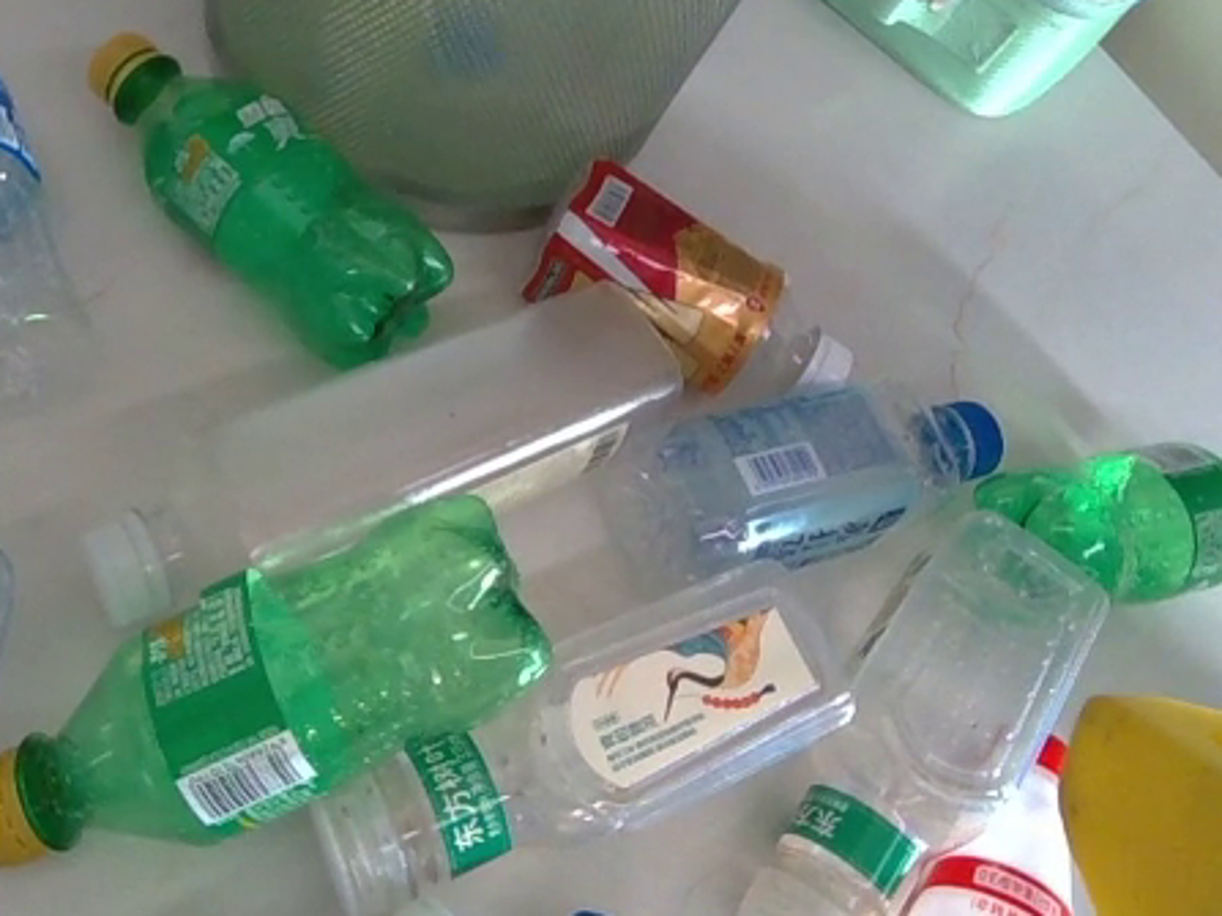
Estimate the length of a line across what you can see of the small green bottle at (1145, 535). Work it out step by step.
True size ≈ 5.7 cm
Endpoints: (1130, 452), (1157, 600)
Apparent size = √((1157 − 1130)² + (600 − 452)²) = 150 px
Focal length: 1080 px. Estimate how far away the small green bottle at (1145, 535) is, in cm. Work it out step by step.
Distance from the camera = focal length × true size / apparent size = 1080 × 5.7 / 150 = 41.0 cm
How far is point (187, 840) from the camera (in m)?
0.28
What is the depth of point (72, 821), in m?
0.29
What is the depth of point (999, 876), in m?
0.33
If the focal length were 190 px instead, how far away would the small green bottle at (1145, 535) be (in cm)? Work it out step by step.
Distance from the camera = focal length × true size / apparent size = 190 × 5.7 / 150 = 7.2 cm
